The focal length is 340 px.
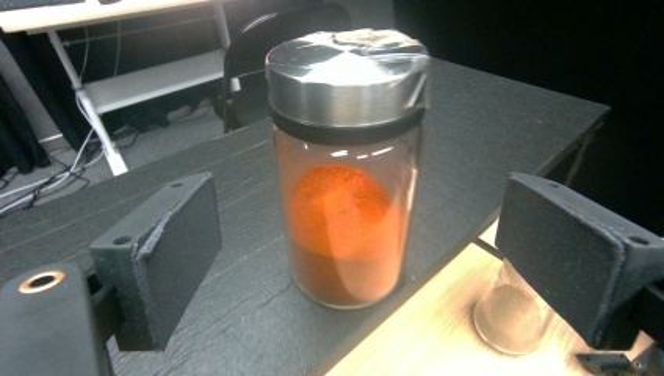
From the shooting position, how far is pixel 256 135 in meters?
0.276

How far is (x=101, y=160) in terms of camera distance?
1.771 metres

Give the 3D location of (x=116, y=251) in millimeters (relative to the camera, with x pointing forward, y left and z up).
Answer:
(62, 40, -12)

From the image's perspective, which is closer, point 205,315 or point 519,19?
point 205,315

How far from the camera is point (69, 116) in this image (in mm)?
1764

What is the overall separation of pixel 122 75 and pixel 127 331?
2.082 m

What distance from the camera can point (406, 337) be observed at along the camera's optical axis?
33.5 centimetres

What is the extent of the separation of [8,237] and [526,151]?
0.335 metres

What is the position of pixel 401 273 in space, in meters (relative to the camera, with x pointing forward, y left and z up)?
(0.158, -0.032, -0.039)

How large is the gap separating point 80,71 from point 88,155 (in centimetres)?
43.3

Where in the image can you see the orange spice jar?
(345,195)

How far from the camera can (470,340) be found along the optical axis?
0.331 m

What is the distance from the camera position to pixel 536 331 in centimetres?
30.3

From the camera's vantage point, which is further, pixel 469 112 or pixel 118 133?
pixel 118 133

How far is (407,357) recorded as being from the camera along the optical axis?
0.320 m

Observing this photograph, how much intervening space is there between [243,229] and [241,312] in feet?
0.175

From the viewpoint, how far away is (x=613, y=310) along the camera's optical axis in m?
0.067

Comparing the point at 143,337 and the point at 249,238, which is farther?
the point at 249,238
